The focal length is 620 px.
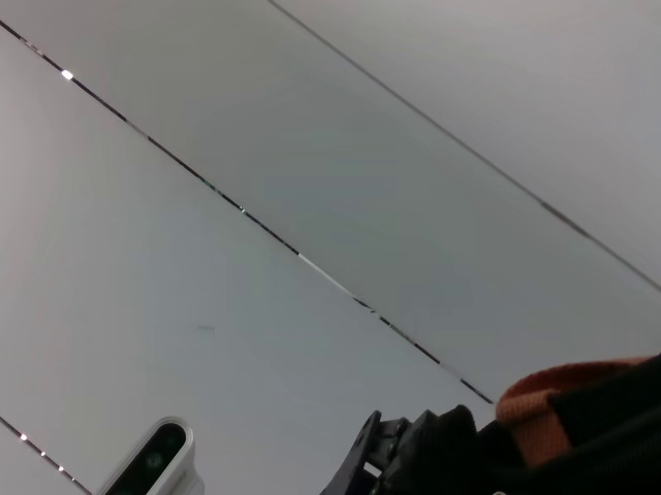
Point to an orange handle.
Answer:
[539, 431]

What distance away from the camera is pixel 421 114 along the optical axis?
0.554 meters

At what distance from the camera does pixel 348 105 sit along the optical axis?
0.604 metres

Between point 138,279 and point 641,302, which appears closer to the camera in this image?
point 641,302

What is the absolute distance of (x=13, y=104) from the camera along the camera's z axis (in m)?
0.911

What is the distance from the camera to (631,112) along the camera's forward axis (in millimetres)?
434

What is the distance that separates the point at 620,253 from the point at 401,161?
0.215 m

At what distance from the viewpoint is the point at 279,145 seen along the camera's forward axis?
732 mm

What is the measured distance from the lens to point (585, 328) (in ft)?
2.097

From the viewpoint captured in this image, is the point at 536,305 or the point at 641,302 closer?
the point at 641,302

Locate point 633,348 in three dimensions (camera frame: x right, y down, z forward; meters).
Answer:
(0.289, 0.097, 0.616)

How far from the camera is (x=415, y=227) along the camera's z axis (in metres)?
0.686

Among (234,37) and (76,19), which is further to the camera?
(76,19)

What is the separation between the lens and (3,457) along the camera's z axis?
2.467ft

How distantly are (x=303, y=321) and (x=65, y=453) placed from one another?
1.109 ft

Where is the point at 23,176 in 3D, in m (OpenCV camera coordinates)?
(-0.436, -0.100, 0.877)

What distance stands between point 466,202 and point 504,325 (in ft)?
0.633

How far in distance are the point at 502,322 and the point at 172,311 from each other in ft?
1.421
